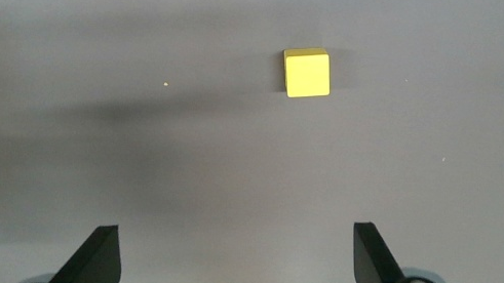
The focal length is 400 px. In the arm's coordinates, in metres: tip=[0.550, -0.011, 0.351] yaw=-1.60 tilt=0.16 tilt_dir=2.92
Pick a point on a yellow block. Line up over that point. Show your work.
Yellow block: at (307, 65)
Where the gripper would land: (260, 58)
Gap right in the picture ≈ 0.056 m
Gap up in the picture ≈ 0.001 m
Picture right, in the arm's axes = (cos(yaw), sin(yaw)) = (cos(-1.60), sin(-1.60)) = (-0.029, -1.000)
Picture up, in the arm's axes = (-sin(yaw), cos(yaw)) = (1.000, -0.029)
Move = gap right × picture right + gap up × picture up = 0.056 × (-0.029, -1.000) + 0.001 × (1.000, -0.029) = (-0.001, -0.056) m
Goal = tip + move = (0.550, -0.011) + (-0.001, -0.056) = (0.549, -0.067) m
Length of the move = √((-0.001)² + (-0.056)²) = 0.056 m
Lined up before moving (within 0.02 m)? 0.056 ≥ 0.02, so no
